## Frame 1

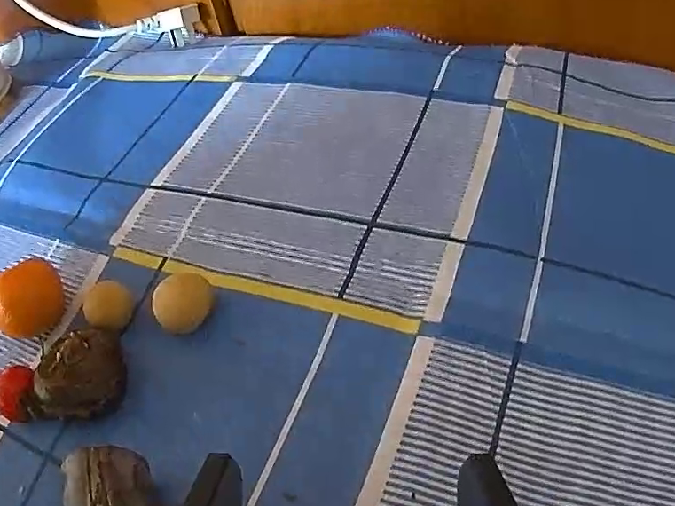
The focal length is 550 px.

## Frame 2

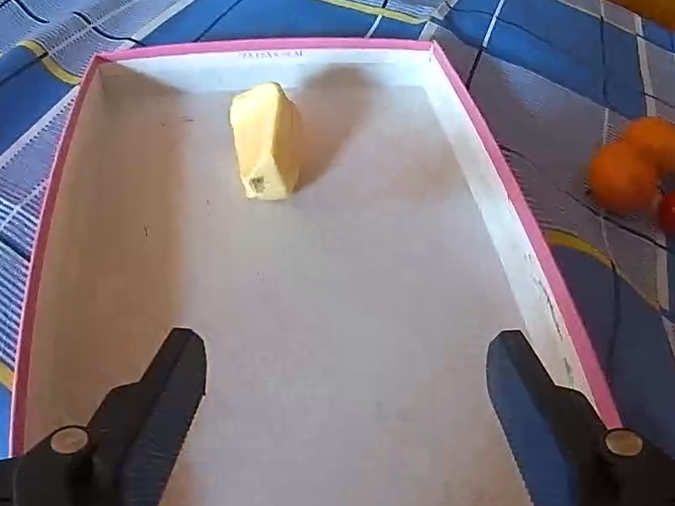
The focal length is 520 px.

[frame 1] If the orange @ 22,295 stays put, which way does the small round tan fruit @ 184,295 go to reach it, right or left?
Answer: left
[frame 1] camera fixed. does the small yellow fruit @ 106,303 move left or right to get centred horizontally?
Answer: right
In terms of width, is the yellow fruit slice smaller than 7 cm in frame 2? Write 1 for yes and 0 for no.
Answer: 1
